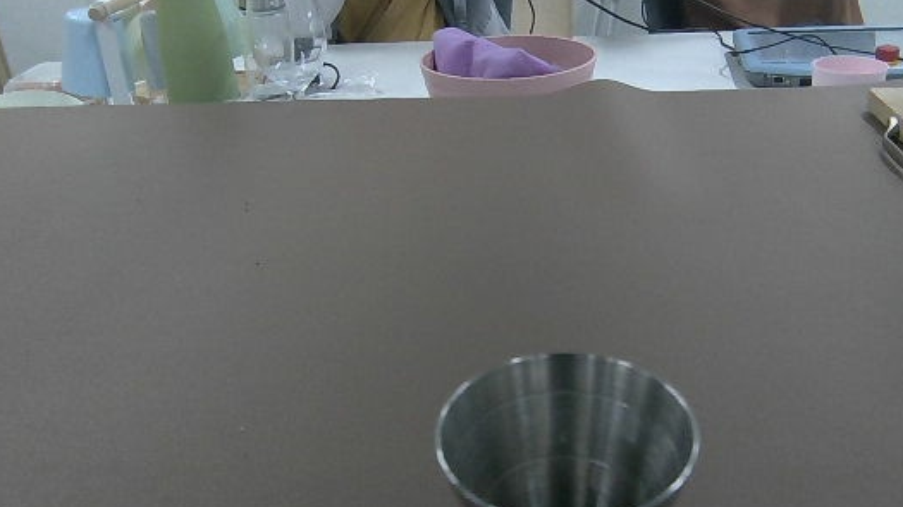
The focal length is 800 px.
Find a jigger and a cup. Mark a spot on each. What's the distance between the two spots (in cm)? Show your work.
Jigger: pixel (565, 449), depth: about 17.0 cm
Cup: pixel (840, 69), depth: about 86.0 cm
Difference in the image plane: about 42.0 cm
Depth difference = 86.0 - 17.0 = 69.0 cm
Distance = sqrt(difference in the image plane^2 + depth difference^2) = sqrt(42.0^2 + 69.0^2) = 80.8 cm
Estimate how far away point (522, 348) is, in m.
0.372
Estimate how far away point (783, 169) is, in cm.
54.8
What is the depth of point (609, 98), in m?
0.700
